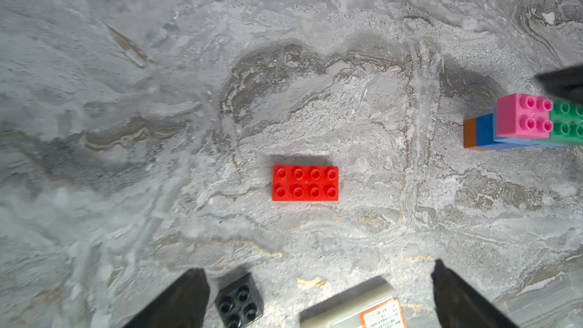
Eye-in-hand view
If the image is cropped to the columns between its left edge and the pink brick at (523, 111)'s center, is the red lego brick at (302, 183)'s center inside the crop? Yes.
If the red lego brick at (302, 183) shifted slightly left in the frame, would the horizontal distance between the red lego brick at (302, 183) and the pink brick at (523, 111) shrink? No.
If pixels are streamed from the bottom row upward, does the pink brick at (523, 111) arrive after the red lego brick at (302, 183)? Yes.
